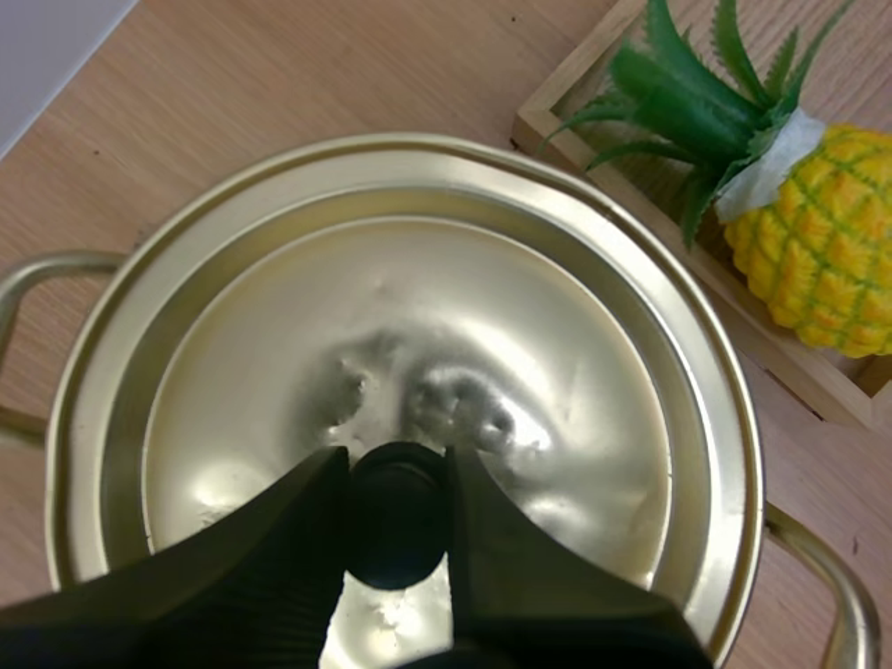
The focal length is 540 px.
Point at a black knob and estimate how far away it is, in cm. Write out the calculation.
Location: (400, 527)
Edge pixels: (397, 442), (397, 590)
Size in pixels = 590 - 442 = 148 px
Real size ≈ 3.1 cm
Distance = focal length * real size / size in pixels = 540 * 3.1 / 148 = 11.3 cm
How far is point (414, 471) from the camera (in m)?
0.12
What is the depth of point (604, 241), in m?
0.13
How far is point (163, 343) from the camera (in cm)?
13.7
